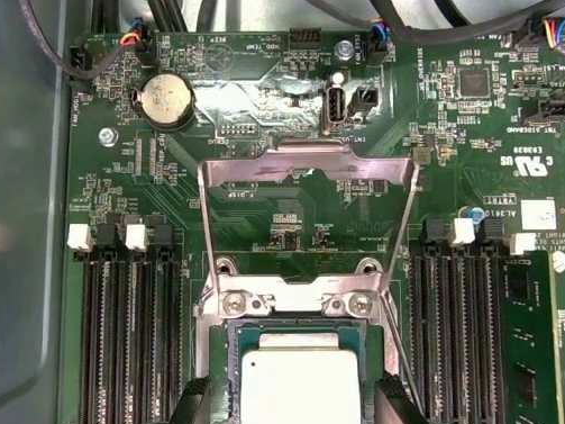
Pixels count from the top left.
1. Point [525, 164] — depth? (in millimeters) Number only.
179
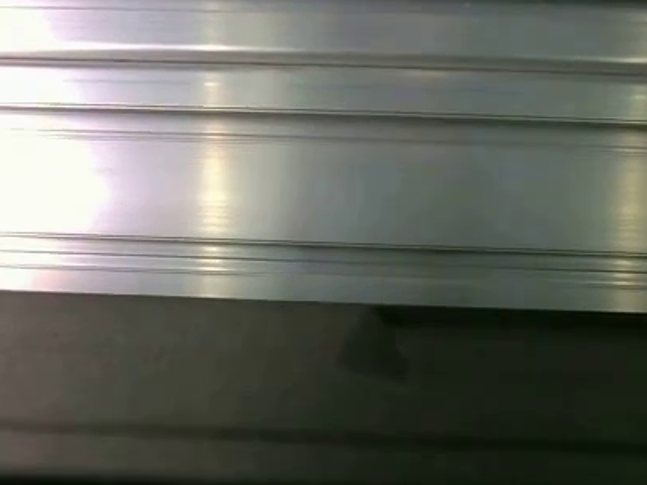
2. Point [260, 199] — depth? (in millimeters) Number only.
219
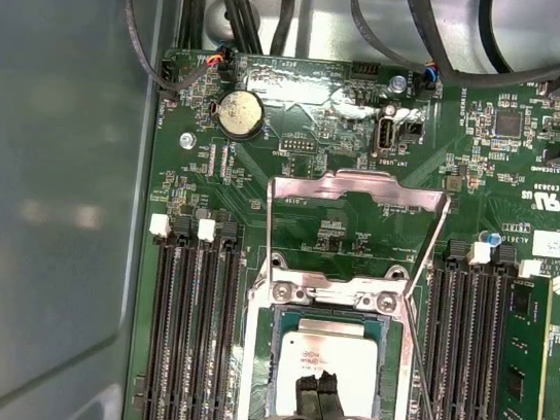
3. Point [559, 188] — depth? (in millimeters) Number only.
183
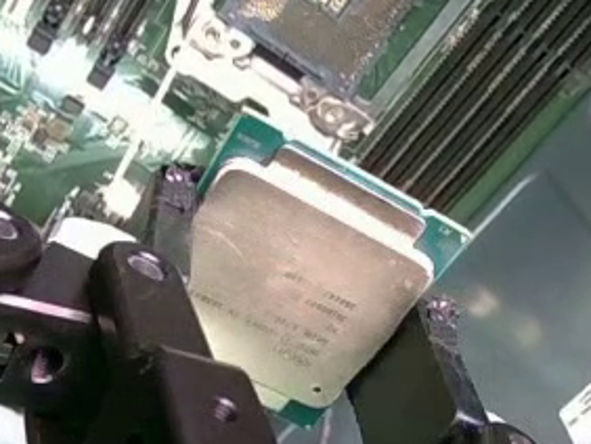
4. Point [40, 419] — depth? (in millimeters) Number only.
107
